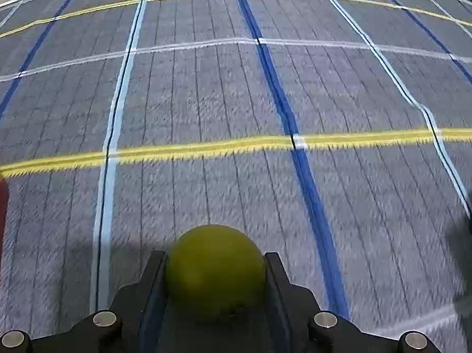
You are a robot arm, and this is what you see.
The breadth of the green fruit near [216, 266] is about 0.034 meters.
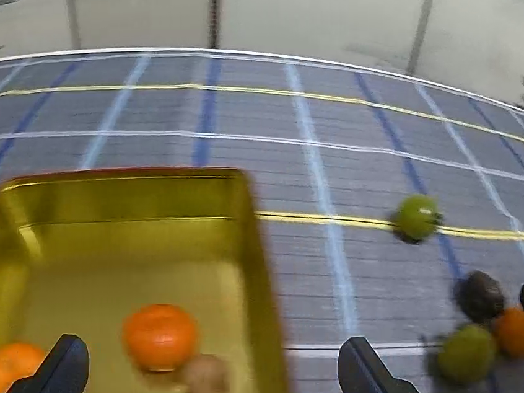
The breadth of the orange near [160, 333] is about 0.038 meters.
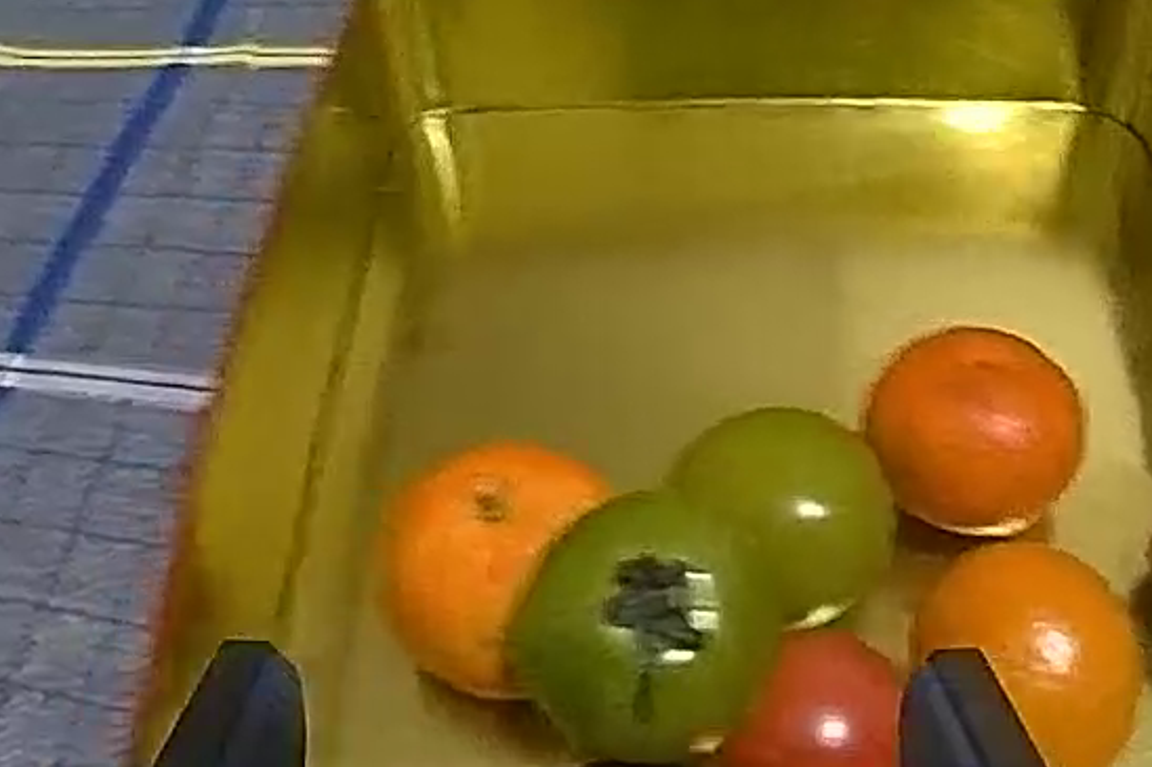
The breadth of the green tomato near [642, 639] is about 0.035 meters.
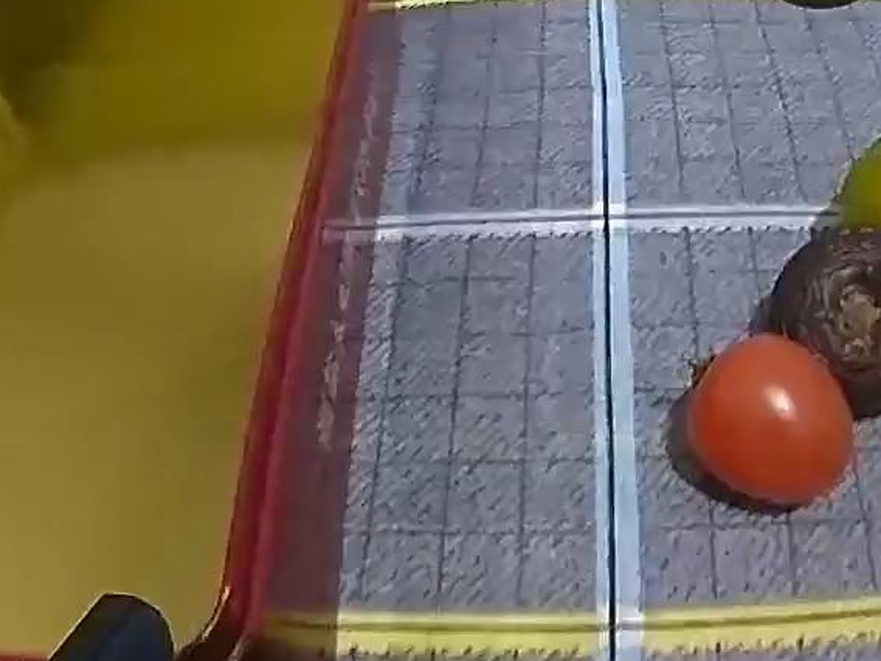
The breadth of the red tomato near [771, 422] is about 0.034 meters.
